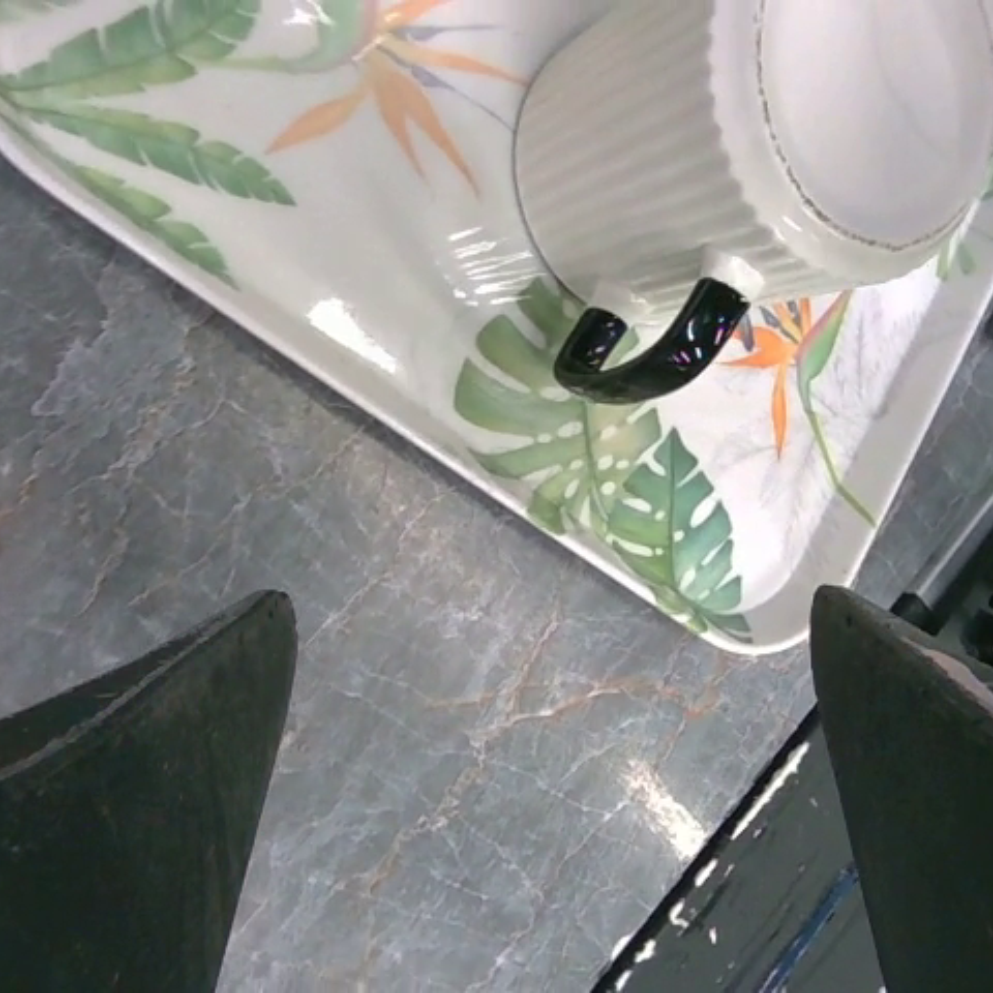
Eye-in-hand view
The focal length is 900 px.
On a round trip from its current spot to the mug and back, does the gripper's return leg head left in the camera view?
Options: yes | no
yes
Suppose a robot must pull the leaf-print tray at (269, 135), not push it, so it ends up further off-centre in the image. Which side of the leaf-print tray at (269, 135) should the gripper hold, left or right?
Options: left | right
left
